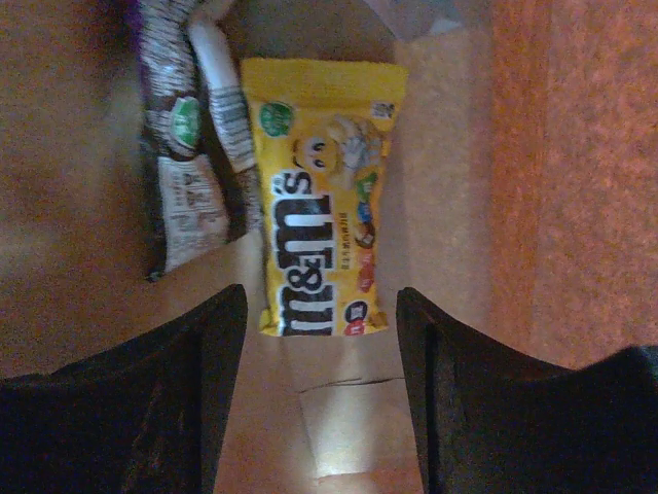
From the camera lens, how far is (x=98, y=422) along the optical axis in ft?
0.186

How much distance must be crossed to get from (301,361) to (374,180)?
0.107 meters

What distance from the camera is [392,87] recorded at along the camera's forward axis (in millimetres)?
164

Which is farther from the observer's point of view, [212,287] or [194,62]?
[212,287]

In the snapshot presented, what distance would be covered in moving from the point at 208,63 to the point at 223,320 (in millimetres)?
82

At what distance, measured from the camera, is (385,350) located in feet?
0.725

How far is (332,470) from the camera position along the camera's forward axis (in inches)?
10.38

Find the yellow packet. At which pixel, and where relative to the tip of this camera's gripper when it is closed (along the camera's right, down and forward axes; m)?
(321, 197), offset (-0.003, -0.036, 0.017)

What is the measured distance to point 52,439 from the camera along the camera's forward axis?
5.2 cm

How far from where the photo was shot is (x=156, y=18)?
10.9 centimetres

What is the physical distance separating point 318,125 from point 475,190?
0.250 ft

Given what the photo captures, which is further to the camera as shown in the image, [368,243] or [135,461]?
[368,243]

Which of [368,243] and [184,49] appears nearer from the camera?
[184,49]

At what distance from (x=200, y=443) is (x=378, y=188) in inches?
4.68

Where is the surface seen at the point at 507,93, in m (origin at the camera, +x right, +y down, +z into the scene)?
(0.066, -0.058, 0.155)

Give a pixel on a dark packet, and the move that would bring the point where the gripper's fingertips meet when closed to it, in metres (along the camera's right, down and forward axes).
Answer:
(184,186), offset (-0.047, -0.036, -0.016)

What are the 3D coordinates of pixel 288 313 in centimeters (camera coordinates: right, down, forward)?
(-2.2, 3.2, 18.5)

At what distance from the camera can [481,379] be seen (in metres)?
0.064

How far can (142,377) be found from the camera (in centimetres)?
7.0
